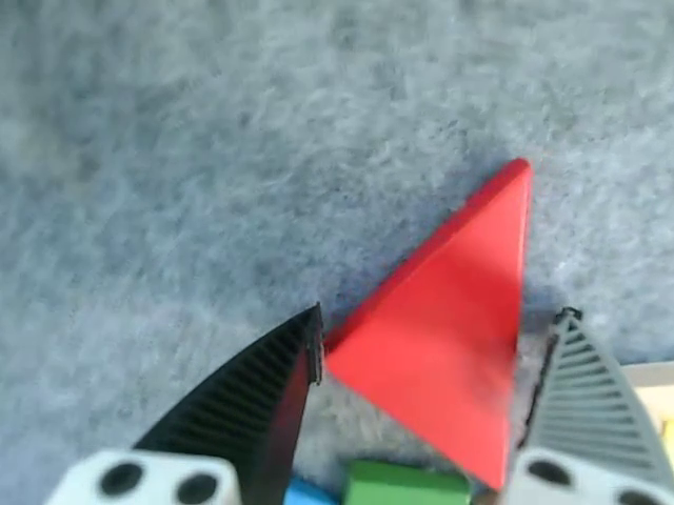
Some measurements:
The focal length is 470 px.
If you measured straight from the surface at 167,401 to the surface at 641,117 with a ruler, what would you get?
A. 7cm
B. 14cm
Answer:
B. 14cm
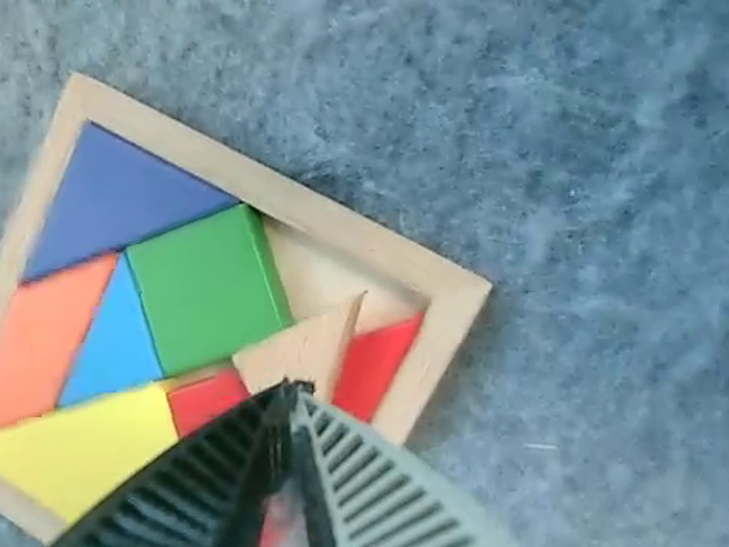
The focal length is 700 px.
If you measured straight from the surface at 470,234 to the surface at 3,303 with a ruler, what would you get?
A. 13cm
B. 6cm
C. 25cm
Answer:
A. 13cm
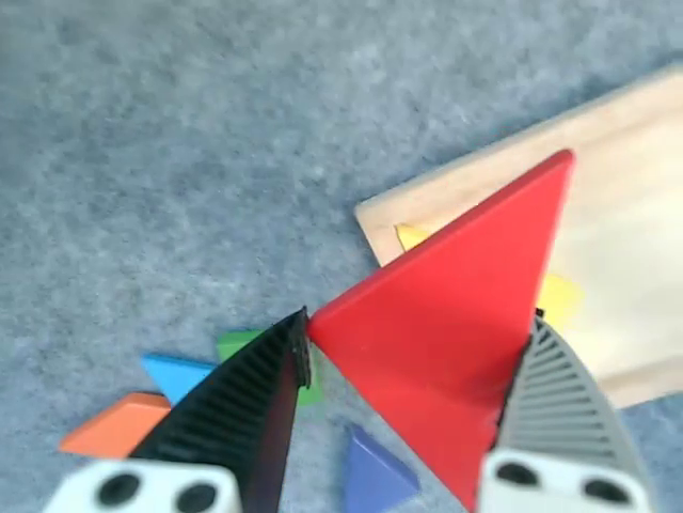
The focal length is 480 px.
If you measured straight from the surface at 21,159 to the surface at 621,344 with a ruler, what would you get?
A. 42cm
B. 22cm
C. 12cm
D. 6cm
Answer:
B. 22cm
